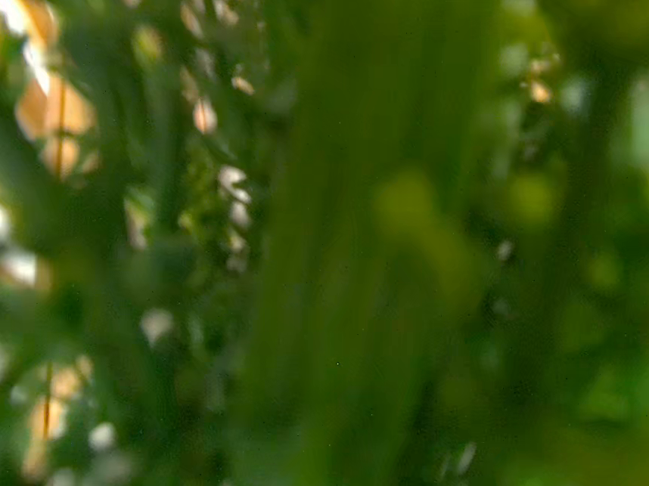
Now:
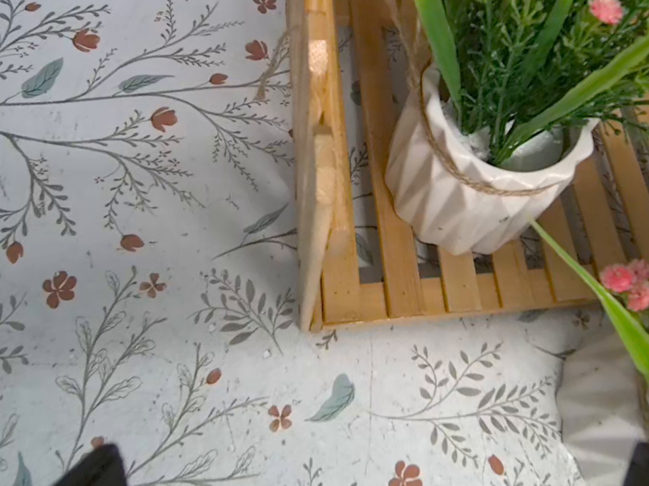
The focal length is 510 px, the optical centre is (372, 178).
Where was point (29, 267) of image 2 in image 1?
out of view
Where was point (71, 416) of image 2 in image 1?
out of view
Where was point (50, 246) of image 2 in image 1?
out of view
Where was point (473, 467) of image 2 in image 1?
out of view
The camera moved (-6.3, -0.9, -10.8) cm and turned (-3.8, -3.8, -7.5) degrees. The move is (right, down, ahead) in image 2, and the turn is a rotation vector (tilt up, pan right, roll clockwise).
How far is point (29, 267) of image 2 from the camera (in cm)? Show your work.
In image 1: out of view, so can't triangulate
Depth by eye: about 26.4 cm
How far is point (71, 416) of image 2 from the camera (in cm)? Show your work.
In image 1: out of view, so can't triangulate
Depth by eye: about 24.0 cm
